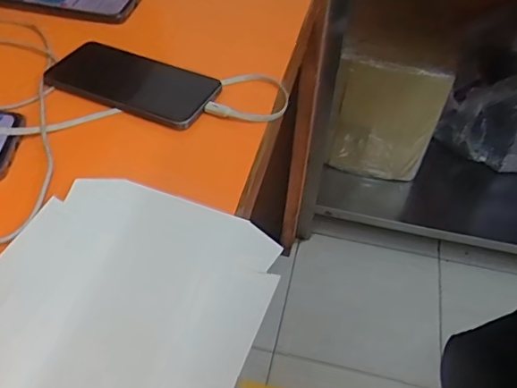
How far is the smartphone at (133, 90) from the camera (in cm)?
49.5
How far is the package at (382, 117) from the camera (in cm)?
124.3
